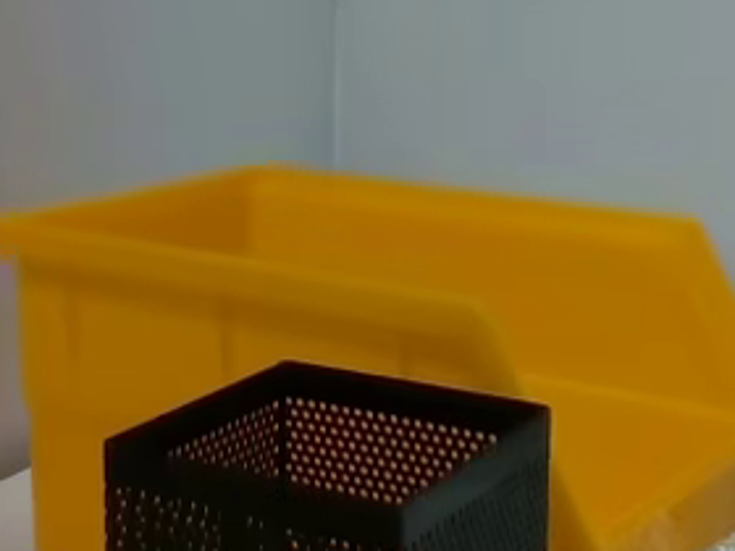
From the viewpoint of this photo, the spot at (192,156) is 753 mm away.
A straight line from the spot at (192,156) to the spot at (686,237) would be 312 mm long.
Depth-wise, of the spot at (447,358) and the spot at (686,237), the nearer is the spot at (447,358).
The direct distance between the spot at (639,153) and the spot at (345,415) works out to 508 mm.
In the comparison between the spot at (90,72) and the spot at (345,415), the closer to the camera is the spot at (345,415).
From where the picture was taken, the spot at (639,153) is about 857 mm away.
